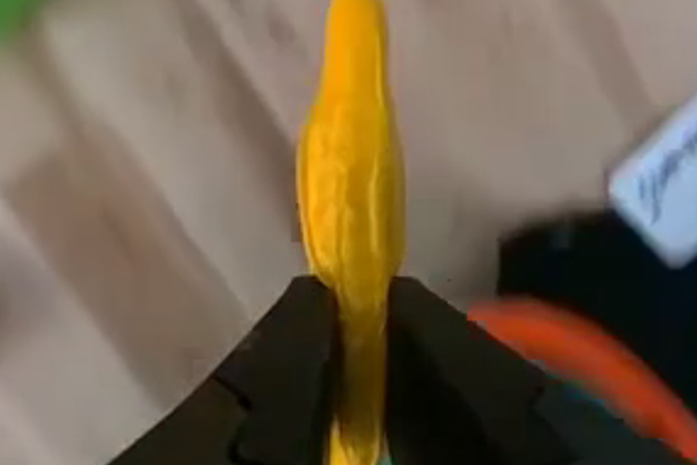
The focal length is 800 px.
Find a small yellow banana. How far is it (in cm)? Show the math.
Position in the image: (348, 152)
Opposite edges: (304, 236), (404, 236)
Span in pixels = 404 − 304 = 100 px
Actual span ≈ 1.3 cm
Distance = focal length × actual span ÷ span in pixels = 800 × 1.3 ÷ 100 = 10.4 cm
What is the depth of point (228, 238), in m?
0.253
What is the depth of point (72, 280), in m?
0.259
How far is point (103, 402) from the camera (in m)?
0.269
